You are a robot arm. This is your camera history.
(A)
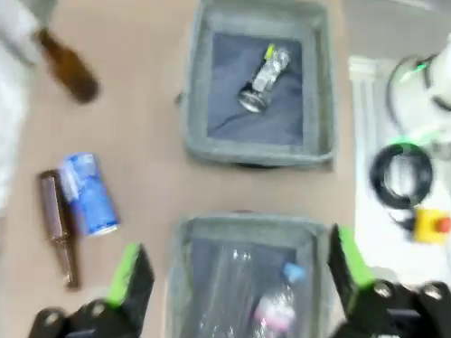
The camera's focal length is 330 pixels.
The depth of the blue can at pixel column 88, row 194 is 457 mm.
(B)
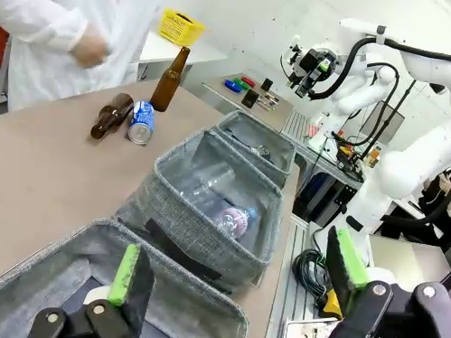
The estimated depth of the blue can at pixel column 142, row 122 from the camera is 687 mm.
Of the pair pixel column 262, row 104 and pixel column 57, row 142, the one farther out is pixel column 262, row 104.
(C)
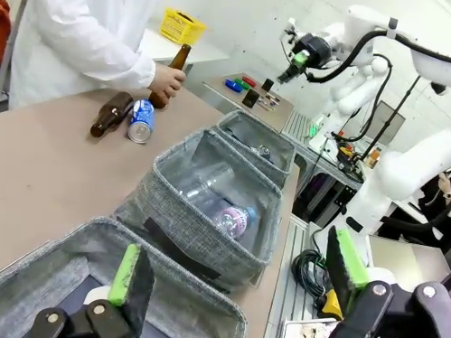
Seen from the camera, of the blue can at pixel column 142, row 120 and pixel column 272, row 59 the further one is pixel column 272, row 59.
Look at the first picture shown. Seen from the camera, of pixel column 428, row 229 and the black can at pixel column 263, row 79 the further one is pixel column 428, row 229.
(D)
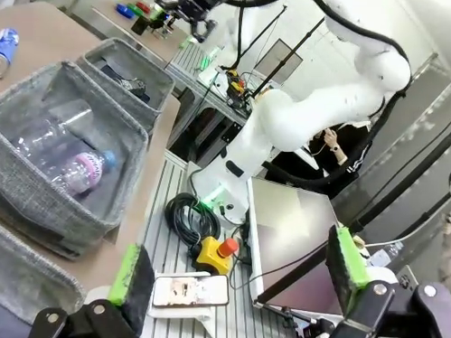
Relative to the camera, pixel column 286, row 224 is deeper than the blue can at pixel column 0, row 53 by 566 mm.
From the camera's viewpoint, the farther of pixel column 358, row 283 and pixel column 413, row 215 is pixel column 413, row 215.
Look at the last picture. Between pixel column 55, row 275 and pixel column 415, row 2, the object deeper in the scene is pixel column 415, row 2.
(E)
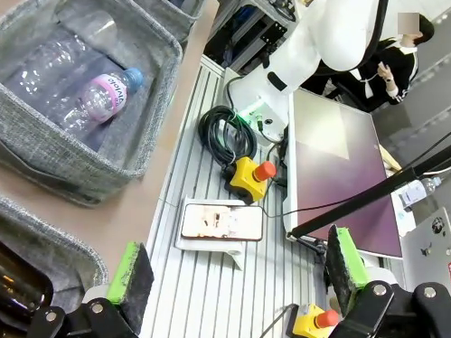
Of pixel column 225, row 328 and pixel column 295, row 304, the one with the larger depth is pixel column 295, row 304.
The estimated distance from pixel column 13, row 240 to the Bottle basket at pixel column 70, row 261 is 64 mm.
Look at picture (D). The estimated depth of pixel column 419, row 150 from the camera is 2724 mm.
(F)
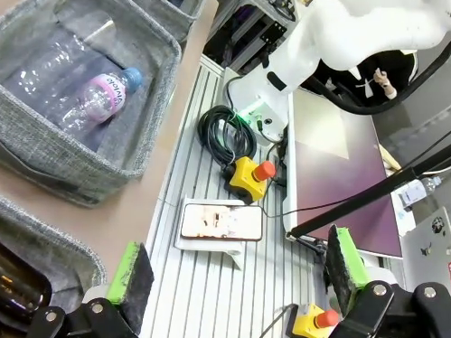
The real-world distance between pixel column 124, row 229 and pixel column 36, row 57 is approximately 243 mm.
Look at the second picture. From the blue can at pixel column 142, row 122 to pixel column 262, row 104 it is 1714 mm.
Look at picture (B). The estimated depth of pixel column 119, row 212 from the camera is 493 mm.
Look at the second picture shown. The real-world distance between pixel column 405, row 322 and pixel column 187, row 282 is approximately 317 mm.
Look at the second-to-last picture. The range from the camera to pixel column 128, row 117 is 449 mm.
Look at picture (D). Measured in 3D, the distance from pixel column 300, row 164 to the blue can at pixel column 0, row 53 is 2061 mm.
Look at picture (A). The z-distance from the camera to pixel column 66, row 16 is 565 mm.
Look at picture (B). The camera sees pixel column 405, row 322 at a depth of 87 mm.
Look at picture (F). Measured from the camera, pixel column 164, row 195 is 624 mm away.
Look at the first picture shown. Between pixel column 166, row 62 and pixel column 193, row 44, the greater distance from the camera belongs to pixel column 166, row 62.
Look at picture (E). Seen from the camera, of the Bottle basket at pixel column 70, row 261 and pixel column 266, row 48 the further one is pixel column 266, row 48.
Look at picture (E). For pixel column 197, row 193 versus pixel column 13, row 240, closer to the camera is pixel column 13, row 240.
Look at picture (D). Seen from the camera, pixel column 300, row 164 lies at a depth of 2298 mm.
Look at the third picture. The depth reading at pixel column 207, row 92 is 2081 mm.
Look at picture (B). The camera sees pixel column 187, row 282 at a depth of 374 mm.
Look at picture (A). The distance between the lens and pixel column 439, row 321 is 73 mm.
